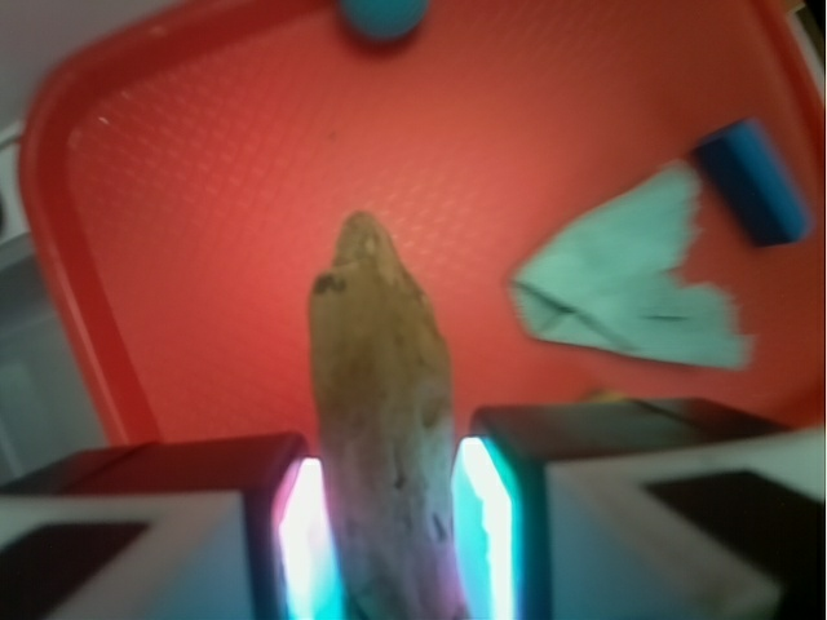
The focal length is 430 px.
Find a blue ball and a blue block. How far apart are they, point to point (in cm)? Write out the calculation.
Blue ball: at (383, 20), depth ≈ 16.6 cm
Blue block: at (739, 158), depth ≈ 17.4 cm
Gap across the image ≈ 16.5 cm
Depth gap = 17.4 - 16.6 = 0.8 cm
Distance = sqrt(gap across the image^2 + depth gap^2) = sqrt(16.5^2 + 0.8^2) = 16.5 cm
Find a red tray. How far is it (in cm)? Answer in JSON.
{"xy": [202, 149], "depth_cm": 18.5}
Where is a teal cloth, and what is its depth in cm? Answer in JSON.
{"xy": [601, 287], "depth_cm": 18.4}
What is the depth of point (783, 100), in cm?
19.5
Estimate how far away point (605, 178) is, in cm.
19.3
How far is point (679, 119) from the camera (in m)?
0.193
